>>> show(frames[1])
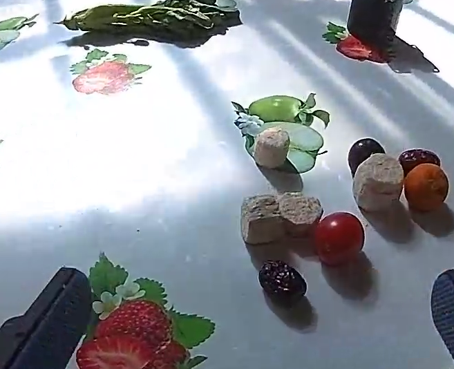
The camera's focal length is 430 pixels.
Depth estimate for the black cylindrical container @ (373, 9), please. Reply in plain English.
From the viewpoint of this photo, the black cylindrical container @ (373, 9) is 40.1 cm away.
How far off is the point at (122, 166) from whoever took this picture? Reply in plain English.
The point at (122, 166) lies at roughly 29.4 cm from the camera.
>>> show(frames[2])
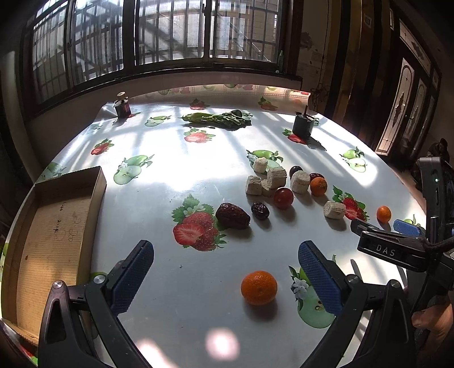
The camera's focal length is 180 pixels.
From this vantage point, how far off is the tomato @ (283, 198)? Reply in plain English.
In this image, the depth of the tomato @ (283, 198) is roughly 23.5 cm.
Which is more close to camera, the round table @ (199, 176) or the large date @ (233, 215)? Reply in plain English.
Measured from the camera, the closer of the round table @ (199, 176) and the large date @ (233, 215) is the large date.
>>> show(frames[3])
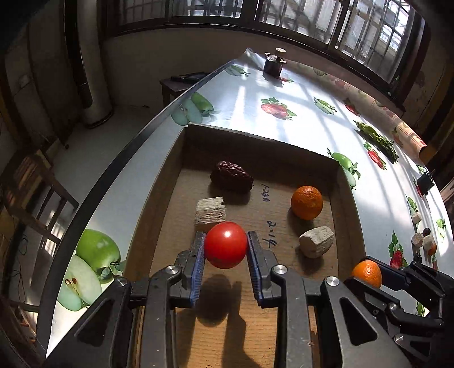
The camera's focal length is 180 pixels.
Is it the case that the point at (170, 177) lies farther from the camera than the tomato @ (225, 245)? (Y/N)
Y
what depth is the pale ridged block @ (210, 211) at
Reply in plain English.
The distance from the camera to the pale ridged block @ (210, 211) is 13.8 cm.
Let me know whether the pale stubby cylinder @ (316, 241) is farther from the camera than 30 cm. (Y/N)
N
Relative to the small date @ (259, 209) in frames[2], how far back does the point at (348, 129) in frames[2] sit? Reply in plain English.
The distance from the camera to the point at (348, 129) in frames[2] exceeds that to the small date @ (259, 209) in frames[2] by 88.8 cm.
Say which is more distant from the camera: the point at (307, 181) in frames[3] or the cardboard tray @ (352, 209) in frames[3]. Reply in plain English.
Of the point at (307, 181) in frames[3] and the cardboard tray @ (352, 209) in frames[3], the camera is farther from the point at (307, 181) in frames[3].
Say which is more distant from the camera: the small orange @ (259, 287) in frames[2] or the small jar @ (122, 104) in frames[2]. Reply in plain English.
Of the small orange @ (259, 287) in frames[2] and the small jar @ (122, 104) in frames[2], the camera is farther from the small jar.
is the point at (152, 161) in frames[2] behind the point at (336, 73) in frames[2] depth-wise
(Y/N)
N
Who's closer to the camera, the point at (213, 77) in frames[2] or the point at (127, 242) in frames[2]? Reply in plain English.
In the comparison between the point at (213, 77) in frames[2] and the point at (127, 242) in frames[2], the closer to the camera is the point at (127, 242) in frames[2].
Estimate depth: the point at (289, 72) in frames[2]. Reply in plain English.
From the lens, the point at (289, 72) in frames[2] is about 109.1 cm away.
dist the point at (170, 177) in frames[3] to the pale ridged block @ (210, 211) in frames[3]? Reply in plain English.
A string stretched from the point at (170, 177) in frames[3] to the pale ridged block @ (210, 211) in frames[3] would measure 6.1 cm.
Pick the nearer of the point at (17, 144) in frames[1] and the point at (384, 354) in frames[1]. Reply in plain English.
In the depth comparison of the point at (17, 144) in frames[1] and the point at (384, 354) in frames[1], the closer one is the point at (384, 354) in frames[1].
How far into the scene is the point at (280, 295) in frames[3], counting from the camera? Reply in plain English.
The point at (280, 295) in frames[3] is at a depth of 6.3 cm.
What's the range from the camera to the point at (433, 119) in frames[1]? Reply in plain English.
The point at (433, 119) in frames[1] is at a depth of 33.7 cm.
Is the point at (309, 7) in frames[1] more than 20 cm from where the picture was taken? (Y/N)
Y
